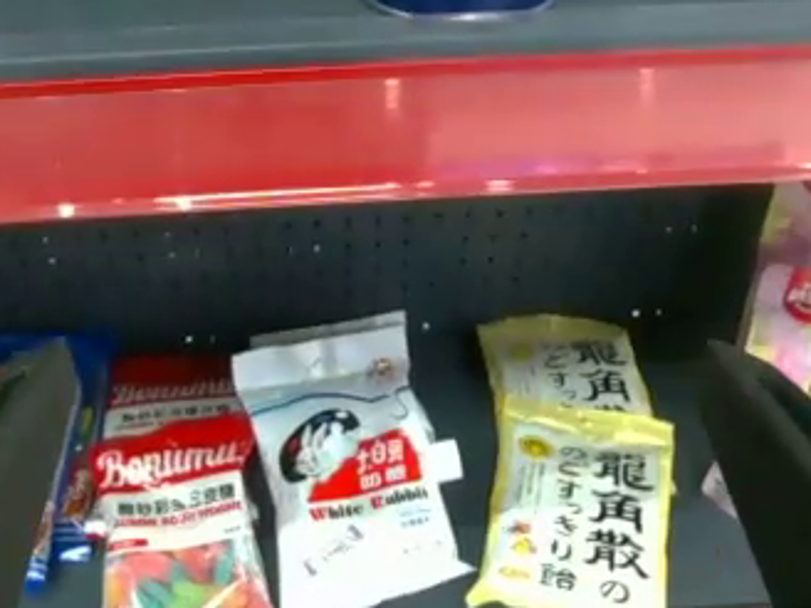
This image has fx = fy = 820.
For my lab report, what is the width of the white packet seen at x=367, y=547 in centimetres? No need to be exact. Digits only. 13
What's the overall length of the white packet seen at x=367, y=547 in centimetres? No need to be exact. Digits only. 21
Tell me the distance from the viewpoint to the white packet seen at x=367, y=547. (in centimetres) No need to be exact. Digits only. 58
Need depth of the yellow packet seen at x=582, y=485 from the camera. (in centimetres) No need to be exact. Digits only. 61
